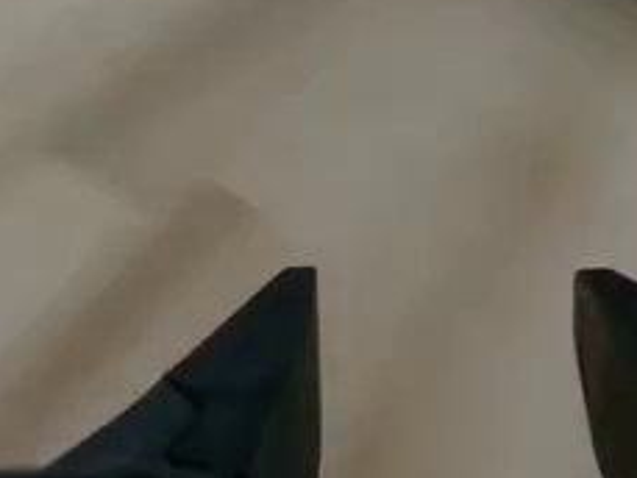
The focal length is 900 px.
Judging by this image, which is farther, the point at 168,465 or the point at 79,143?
the point at 79,143

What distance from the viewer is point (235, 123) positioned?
1.056ft

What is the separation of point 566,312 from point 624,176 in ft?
0.24

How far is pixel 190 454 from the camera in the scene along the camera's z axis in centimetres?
6.4

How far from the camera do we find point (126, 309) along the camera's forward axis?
276mm

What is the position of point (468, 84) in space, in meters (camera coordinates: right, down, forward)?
(0.061, -0.062, 0.357)

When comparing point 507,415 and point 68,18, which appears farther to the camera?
point 68,18

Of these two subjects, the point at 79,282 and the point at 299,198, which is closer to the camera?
the point at 79,282

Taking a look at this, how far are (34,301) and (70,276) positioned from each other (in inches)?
0.50

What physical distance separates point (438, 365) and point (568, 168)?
10.6 cm

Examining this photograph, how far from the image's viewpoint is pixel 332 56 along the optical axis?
34.9 centimetres

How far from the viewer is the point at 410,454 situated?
0.881ft

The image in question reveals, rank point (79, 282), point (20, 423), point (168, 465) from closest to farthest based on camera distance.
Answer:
point (168, 465), point (20, 423), point (79, 282)

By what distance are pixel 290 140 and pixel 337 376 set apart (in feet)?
0.29

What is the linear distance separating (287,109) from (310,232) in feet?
0.17

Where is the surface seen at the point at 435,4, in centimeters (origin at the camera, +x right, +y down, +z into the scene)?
(5.0, -10.1, 37.8)

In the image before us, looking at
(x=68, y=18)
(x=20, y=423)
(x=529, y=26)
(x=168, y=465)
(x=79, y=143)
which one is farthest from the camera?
(x=529, y=26)

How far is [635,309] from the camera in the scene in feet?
0.30

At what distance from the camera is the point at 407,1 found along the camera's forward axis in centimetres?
37.5

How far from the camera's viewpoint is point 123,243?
0.29 m

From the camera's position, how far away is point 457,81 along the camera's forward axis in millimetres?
355

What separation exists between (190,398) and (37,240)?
223 millimetres

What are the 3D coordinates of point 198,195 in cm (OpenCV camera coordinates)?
(-3.9, -1.5, 30.2)
